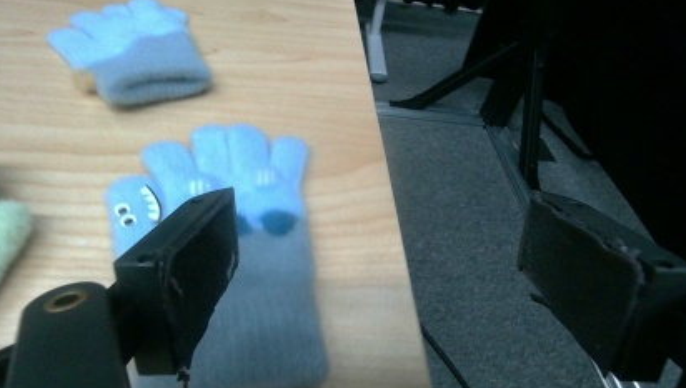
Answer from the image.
**the depth at the spot at pixel x=338, y=49?**
About 27.7 cm from the camera.

**Please determine whether the spot at pixel x=405, y=32 is closer to the camera than the floor at x=490, y=200. (yes/no)**
no

**How far off is the spot at pixel x=19, y=80 from whoever took this picture?**
The depth is 20.2 cm.

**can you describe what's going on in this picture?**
a black gripper is held over a light wooden table with blue and grey knit gloves on it, one of them with a cartoon face. something pale green and fuzzy pokes in at the left edge. past the table there's a dark grey carpet with some black stands or legs and a cable.

**Tell me how far into the scene the spot at pixel x=410, y=39 sits, measured from the camera.**
That's 169.3 cm.

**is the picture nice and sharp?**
not really, it's a bit soft and blurry.

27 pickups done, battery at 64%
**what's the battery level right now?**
the battery is at 64%.

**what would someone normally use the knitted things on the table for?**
keeping their hands warm

